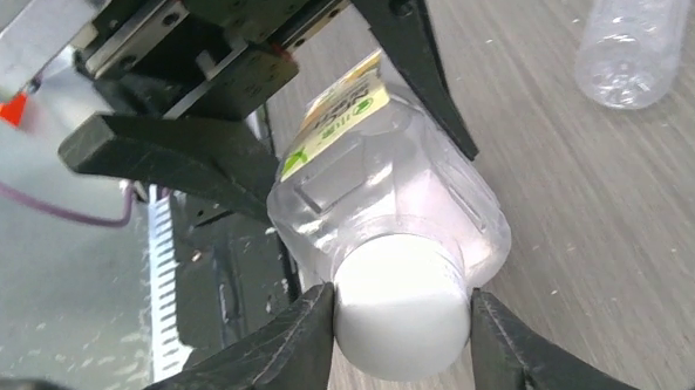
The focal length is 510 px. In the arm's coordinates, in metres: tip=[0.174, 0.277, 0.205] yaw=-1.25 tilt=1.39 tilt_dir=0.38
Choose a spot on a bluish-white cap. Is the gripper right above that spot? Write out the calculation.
Bluish-white cap: pixel (402, 294)
Going straight down, the gripper lands at: (400, 300)
Offset right in the picture ≈ 0.004 m
Offset up in the picture ≈ -0.003 m
Picture right, in the arm's axes = (cos(yaw), sin(yaw)) = (cos(-1.25), sin(-1.25)) = (0.315, -0.949)
Picture up, in the arm's axes = (-sin(yaw), cos(yaw)) = (0.949, 0.315)
Move = offset right × picture right + offset up × picture up = 0.004 × (0.315, -0.949) + (-0.003) × (0.949, 0.315) = (-0.002, -0.005) m
New position = tip + move = (0.174, 0.277) + (-0.002, -0.005) = (0.172, 0.272) m
Distance to move = √((-0.002)² + (-0.005)²) = 0.005 m
Lined up (within 0.02 m)? 0.005 < 0.02, so yes
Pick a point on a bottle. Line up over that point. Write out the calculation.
Bottle: pixel (626, 62)
Going straight down, the gripper lands at: (400, 300)
Offset right in the picture ≈ 0.108 m
Offset up in the picture ≈ 0.201 m
Picture right, in the arm's axes = (cos(yaw), sin(yaw)) = (cos(-1.25), sin(-1.25)) = (0.315, -0.949)
Picture up, in the arm's axes = (-sin(yaw), cos(yaw)) = (0.949, 0.315)
Move = offset right × picture right + offset up × picture up = 0.108 × (0.315, -0.949) + 0.201 × (0.949, 0.315) = (0.225, -0.039) m
New position = tip + move = (0.174, 0.277) + (0.225, -0.039) = (0.399, 0.238) m
Distance to move = √(0.225² + (-0.039)²) = 0.228 m
Lined up before the move (within 0.02 m)? 0.228 ≥ 0.02, so no
